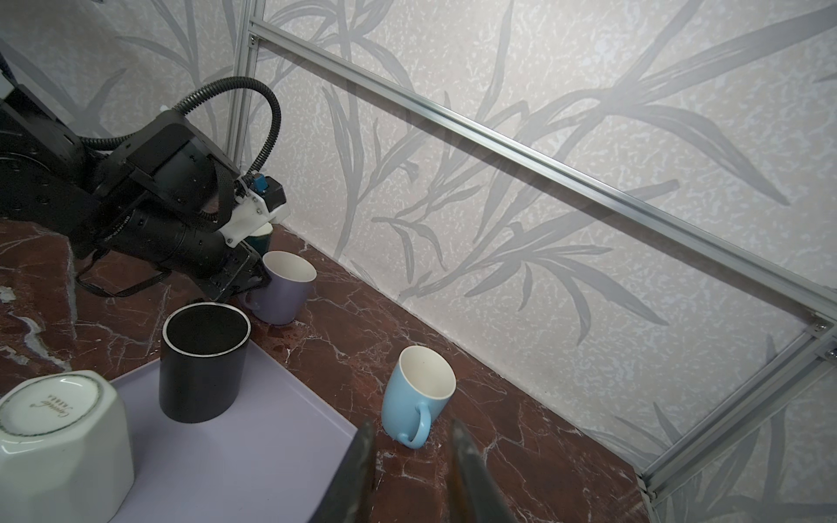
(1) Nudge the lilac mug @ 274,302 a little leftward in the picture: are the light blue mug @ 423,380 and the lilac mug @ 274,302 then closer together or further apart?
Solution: further apart
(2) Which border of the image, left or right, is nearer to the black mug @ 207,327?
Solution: left
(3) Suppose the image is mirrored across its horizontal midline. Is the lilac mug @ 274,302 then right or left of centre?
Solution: left
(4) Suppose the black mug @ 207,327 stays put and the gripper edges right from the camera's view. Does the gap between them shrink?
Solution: no
